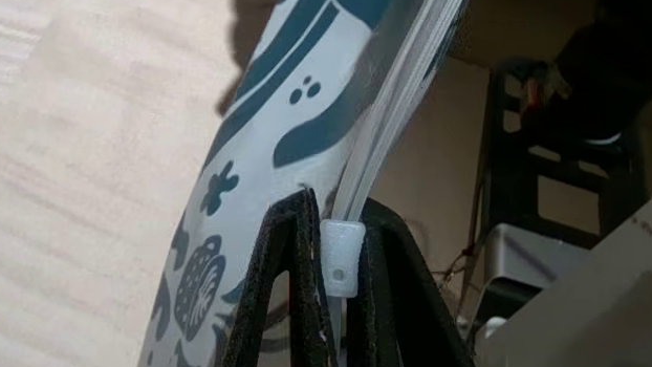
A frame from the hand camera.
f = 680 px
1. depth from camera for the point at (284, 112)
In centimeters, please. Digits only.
16.1
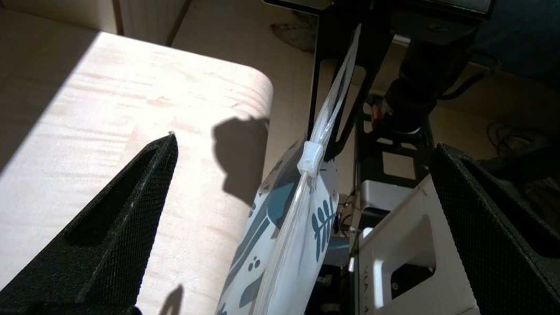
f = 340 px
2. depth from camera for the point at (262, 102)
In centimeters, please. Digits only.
39.8
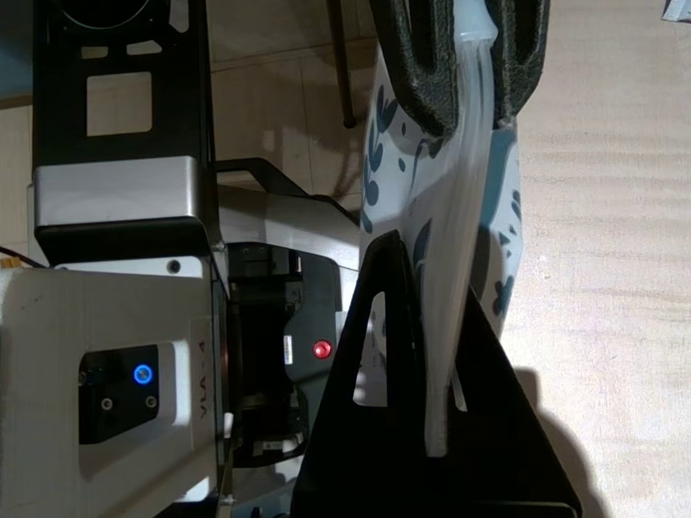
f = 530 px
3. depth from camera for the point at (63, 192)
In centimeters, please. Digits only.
45.0
